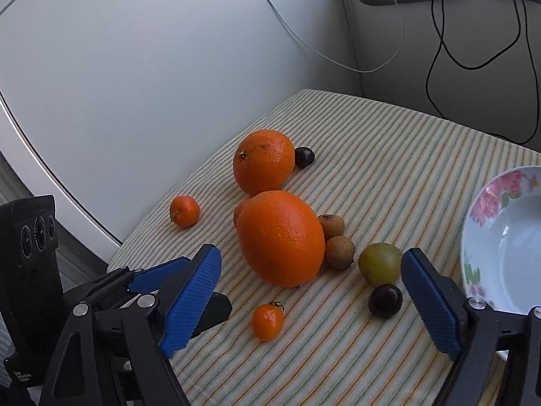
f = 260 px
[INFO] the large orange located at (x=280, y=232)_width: 6.2 cm
